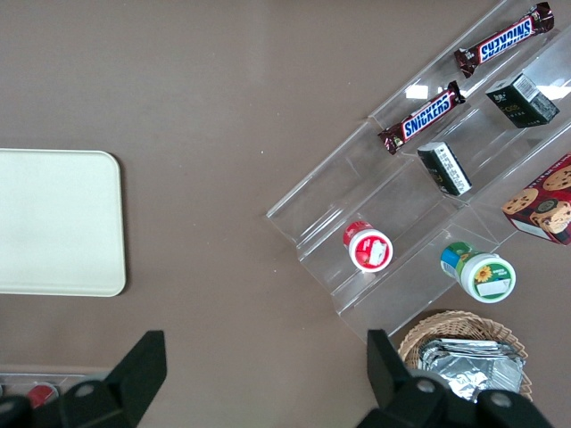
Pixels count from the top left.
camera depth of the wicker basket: 619 millimetres
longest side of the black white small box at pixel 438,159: 76 millimetres
